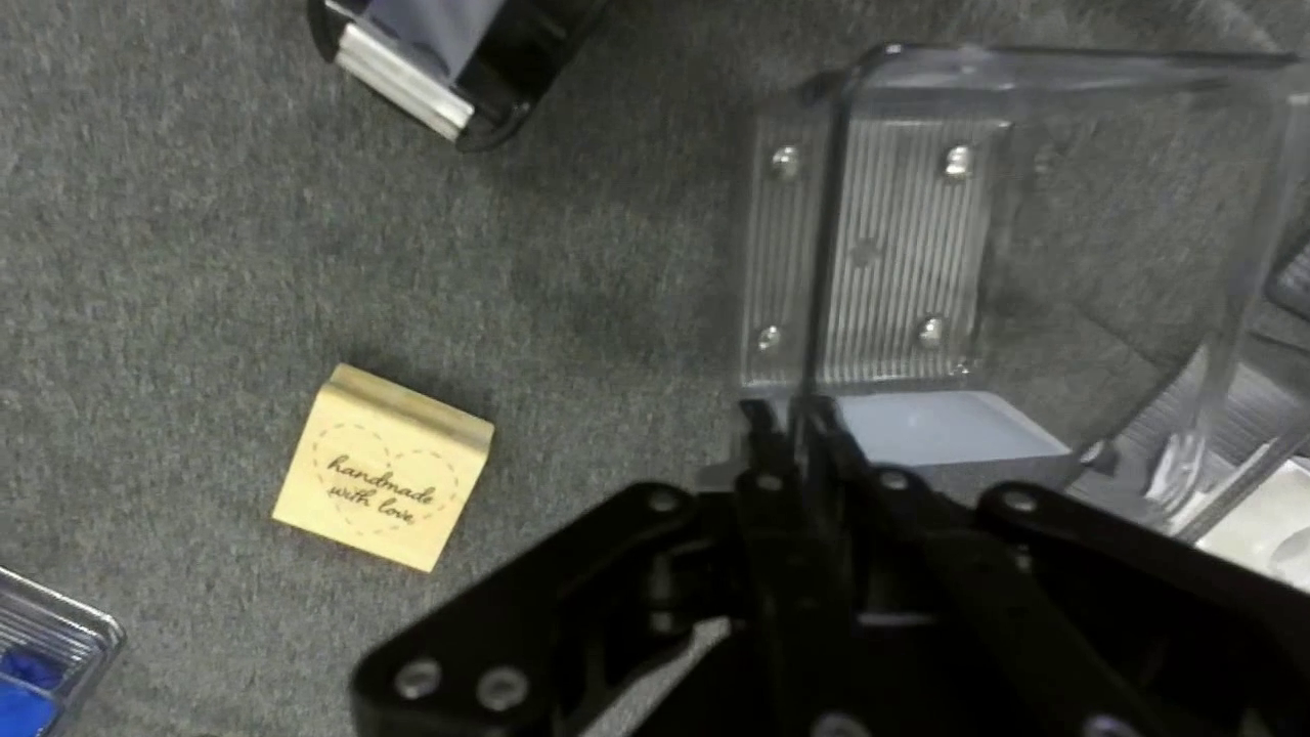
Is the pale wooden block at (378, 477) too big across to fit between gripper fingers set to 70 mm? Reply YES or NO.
NO
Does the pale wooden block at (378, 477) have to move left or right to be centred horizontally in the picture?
right
